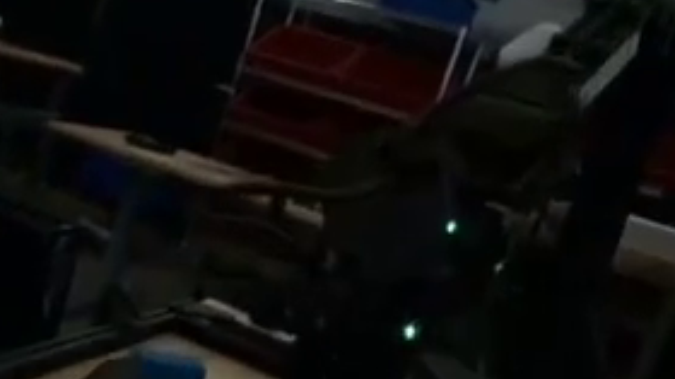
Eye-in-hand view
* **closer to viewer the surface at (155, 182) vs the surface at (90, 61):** surface at (155, 182)
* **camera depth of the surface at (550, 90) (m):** 0.50
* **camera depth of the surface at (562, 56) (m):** 0.54
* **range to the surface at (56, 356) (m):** 0.62
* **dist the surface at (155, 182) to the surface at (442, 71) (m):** 1.45
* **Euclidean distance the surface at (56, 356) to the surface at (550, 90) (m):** 0.43
